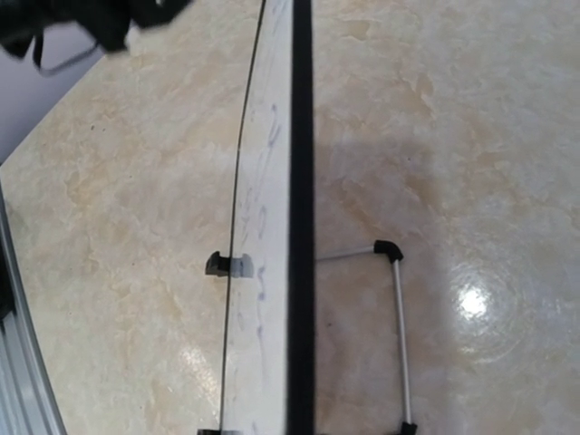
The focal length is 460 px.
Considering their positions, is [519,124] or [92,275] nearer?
[519,124]

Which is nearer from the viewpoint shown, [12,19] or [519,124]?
[12,19]

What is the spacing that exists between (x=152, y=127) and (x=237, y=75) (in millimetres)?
124

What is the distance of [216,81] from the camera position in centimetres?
53.2

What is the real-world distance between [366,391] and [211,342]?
5.80 inches

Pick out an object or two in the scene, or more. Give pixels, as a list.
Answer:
- wire stand [401,335]

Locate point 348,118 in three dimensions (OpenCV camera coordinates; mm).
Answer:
(60, -95, 431)

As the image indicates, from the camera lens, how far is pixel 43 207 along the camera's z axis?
59.3 centimetres

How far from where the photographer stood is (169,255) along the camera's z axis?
1.514 ft

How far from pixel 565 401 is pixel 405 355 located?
0.117m

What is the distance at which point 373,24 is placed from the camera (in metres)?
0.463

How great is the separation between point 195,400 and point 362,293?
0.175 meters

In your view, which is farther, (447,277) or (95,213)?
(95,213)

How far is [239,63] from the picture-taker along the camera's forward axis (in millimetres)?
526

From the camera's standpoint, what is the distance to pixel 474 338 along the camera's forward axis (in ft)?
1.030

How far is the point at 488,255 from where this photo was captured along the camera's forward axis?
0.331 metres

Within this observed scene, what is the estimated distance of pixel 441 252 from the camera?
0.348 m

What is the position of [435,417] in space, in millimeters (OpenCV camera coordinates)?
(106, 142, 304)
